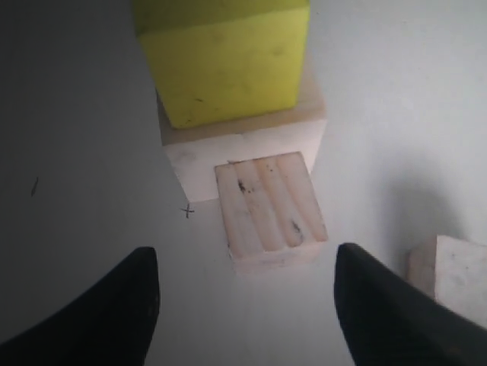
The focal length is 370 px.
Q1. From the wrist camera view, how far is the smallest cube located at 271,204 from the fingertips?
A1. Approximately 7.4 centimeters

